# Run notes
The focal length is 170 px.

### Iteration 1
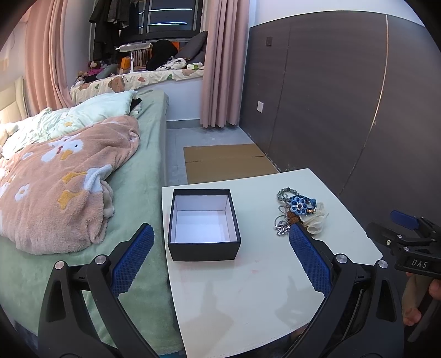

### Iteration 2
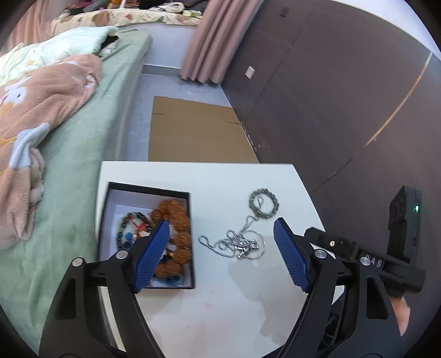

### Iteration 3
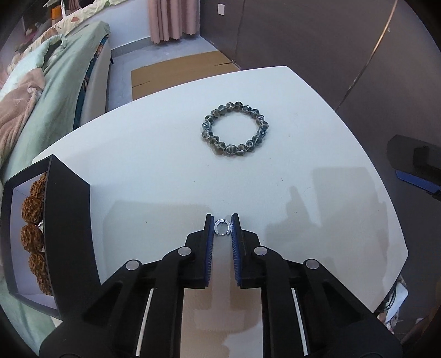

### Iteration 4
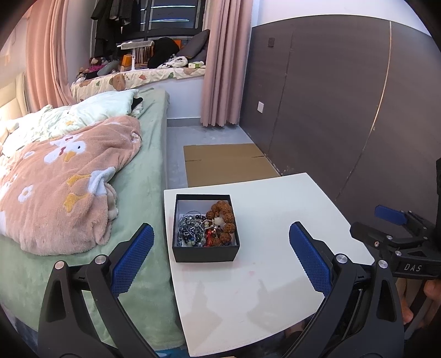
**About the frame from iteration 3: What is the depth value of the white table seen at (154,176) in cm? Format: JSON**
{"result_cm": 14.2}

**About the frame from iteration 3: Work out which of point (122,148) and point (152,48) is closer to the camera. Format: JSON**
{"result": "point (122,148)"}

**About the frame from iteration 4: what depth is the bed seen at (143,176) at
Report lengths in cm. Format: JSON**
{"result_cm": 44.6}

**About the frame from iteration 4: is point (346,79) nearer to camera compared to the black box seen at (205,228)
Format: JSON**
{"result": false}

